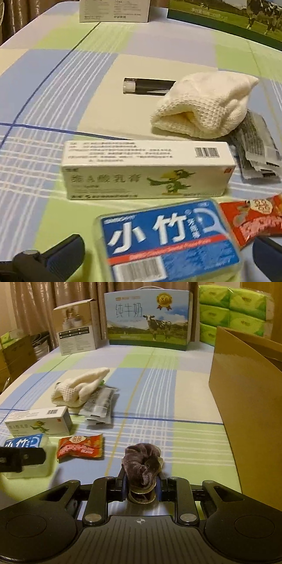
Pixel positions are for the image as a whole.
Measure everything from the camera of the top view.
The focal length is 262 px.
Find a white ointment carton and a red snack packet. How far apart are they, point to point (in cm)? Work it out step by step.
White ointment carton: pixel (148, 169), depth: about 18.3 cm
Red snack packet: pixel (259, 221), depth: about 18.7 cm
Difference in the image plane: about 9.1 cm
Depth difference = 18.7 - 18.3 = 0.4 cm
Distance = sqrt(difference in the image plane^2 + depth difference^2) = sqrt(9.1^2 + 0.4^2) = 9.1 cm
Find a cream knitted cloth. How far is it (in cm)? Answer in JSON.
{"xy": [207, 108], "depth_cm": 21.7}
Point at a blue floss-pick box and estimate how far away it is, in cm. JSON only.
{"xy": [170, 248], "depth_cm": 14.8}
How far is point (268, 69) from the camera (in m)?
0.395
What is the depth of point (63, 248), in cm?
11.8
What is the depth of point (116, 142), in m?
0.187
